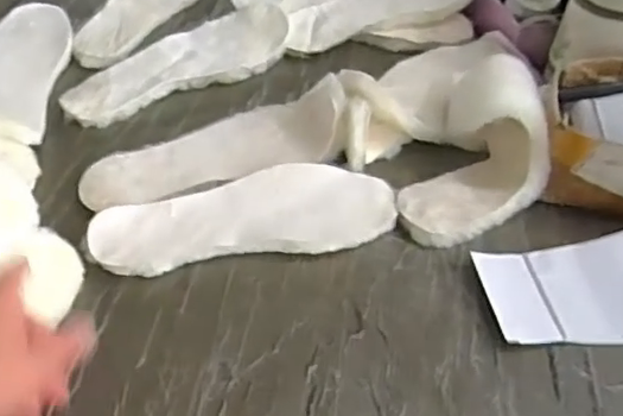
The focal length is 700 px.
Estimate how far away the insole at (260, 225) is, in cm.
62.7
